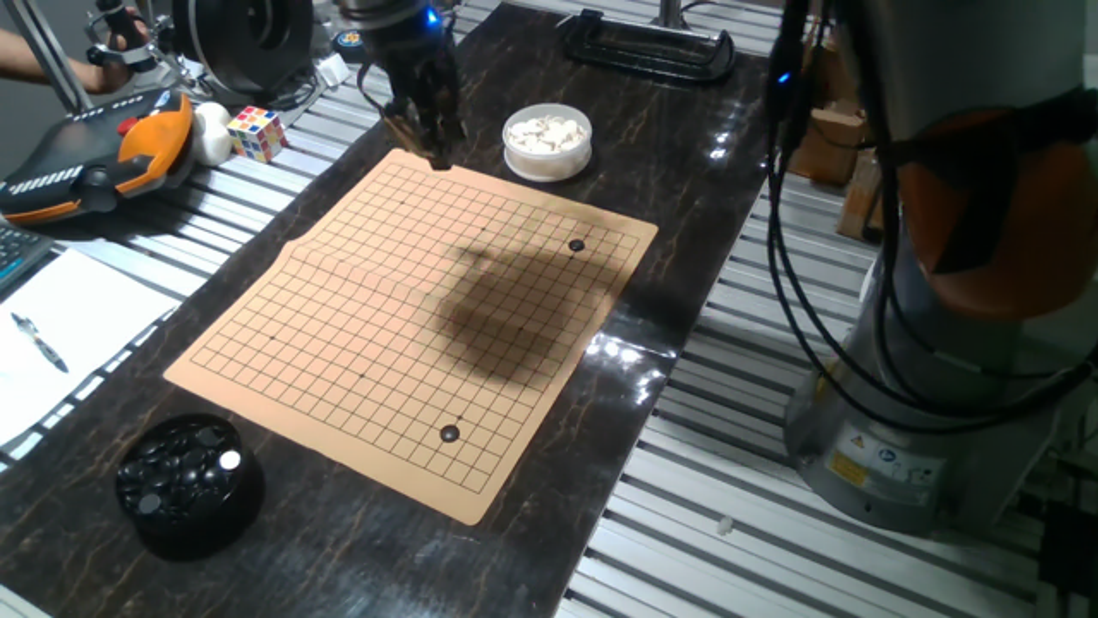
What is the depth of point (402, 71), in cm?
72.9
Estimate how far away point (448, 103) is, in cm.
82.9
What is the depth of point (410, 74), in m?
0.739
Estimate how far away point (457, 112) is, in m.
0.833
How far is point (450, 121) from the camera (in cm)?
84.5
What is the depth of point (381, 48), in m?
0.715
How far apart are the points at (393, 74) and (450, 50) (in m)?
0.095
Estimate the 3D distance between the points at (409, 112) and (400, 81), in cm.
2.9
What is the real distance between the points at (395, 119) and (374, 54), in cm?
6.0
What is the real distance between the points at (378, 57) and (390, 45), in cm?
2.1
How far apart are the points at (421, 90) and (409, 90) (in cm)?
2.0
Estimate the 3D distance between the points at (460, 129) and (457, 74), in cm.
5.8
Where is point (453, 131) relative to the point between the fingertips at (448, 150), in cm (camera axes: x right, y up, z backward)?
0.4, 2.3, -1.2
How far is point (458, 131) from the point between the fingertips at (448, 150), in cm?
2.6
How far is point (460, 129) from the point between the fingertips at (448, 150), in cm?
2.7
